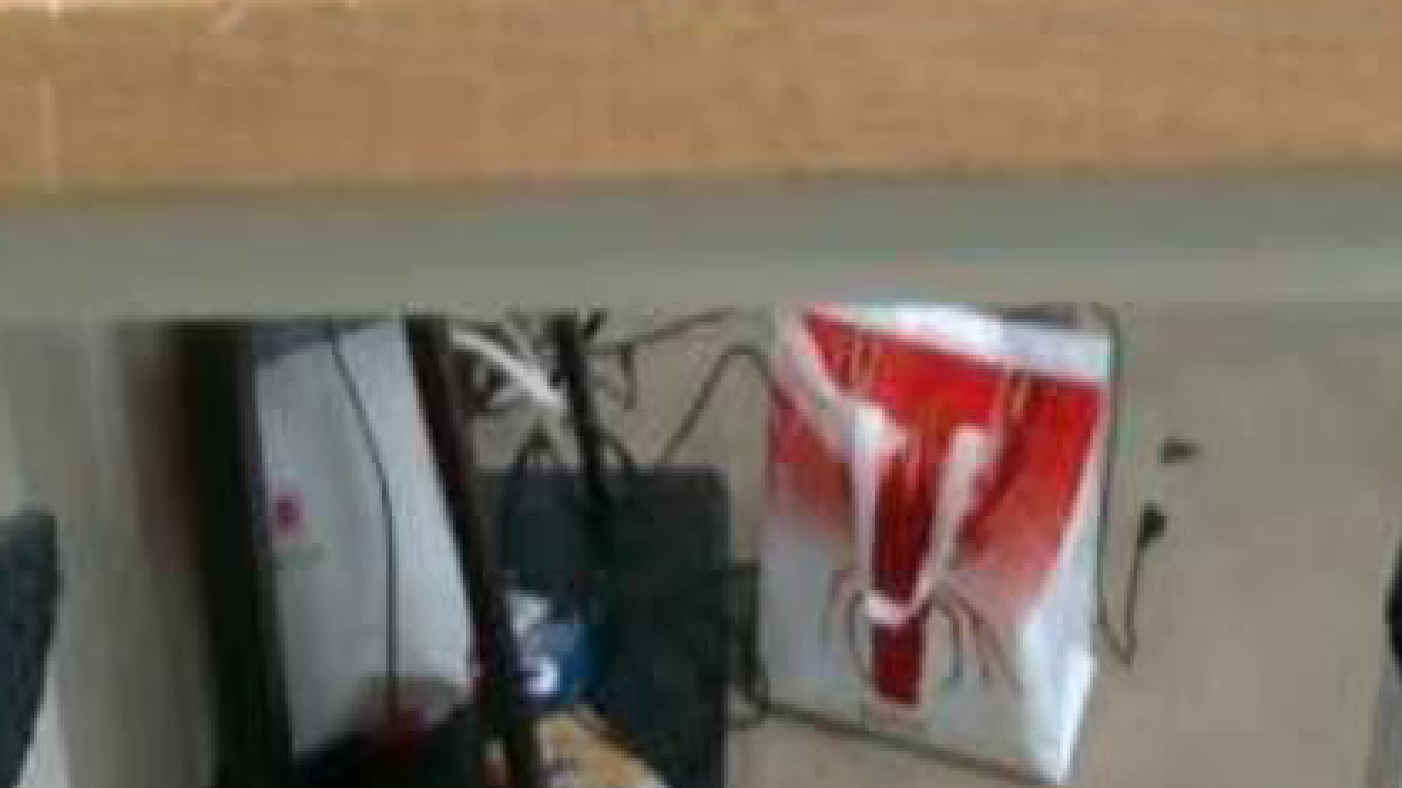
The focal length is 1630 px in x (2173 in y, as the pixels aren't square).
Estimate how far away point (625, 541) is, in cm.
154.5
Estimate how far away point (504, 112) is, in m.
0.191
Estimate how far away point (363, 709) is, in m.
1.239
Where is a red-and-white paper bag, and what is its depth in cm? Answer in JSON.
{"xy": [927, 575], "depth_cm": 134.5}
